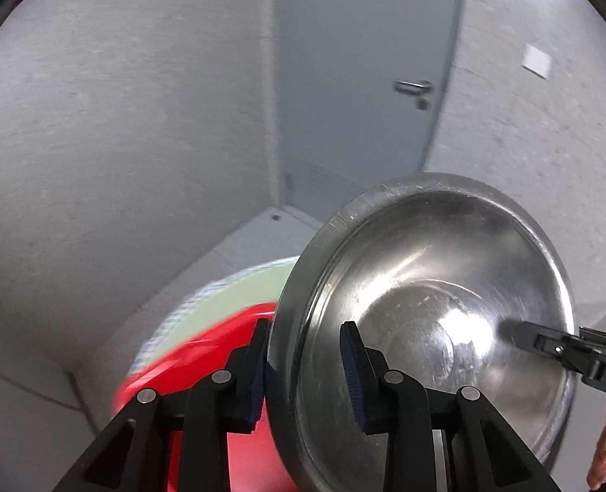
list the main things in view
A shiny metal bowl, a red item, a pale green round surface, black gripper jaws, a grey door with a handle, walls and floor.

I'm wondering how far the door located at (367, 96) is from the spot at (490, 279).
~1.003 m

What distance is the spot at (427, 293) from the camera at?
~0.160 m

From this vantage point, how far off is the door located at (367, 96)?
~0.913 m

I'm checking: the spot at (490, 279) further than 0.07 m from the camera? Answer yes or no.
yes

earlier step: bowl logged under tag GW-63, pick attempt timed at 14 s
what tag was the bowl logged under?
GW-63

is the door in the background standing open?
no, it's shut

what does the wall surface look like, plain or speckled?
speckled grey

